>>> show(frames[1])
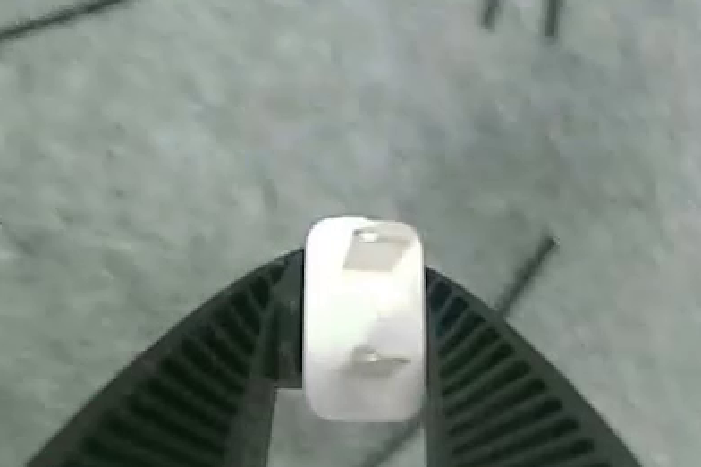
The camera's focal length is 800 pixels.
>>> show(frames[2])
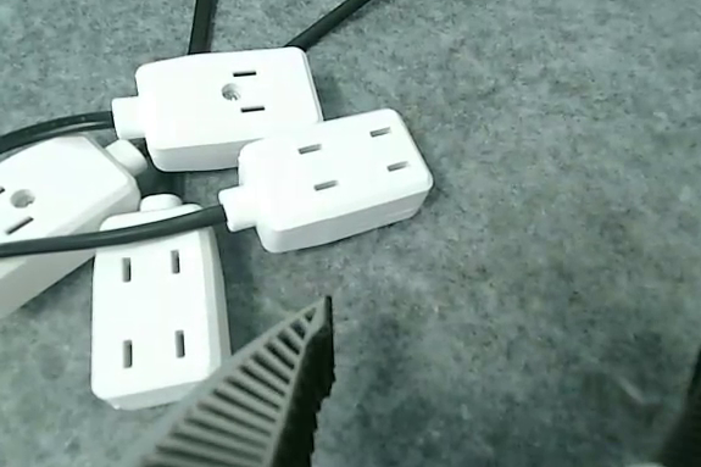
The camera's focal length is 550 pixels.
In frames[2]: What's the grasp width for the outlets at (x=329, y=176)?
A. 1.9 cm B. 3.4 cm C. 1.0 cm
B. 3.4 cm
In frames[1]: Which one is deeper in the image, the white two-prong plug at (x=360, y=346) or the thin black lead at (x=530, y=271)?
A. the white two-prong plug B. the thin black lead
B. the thin black lead
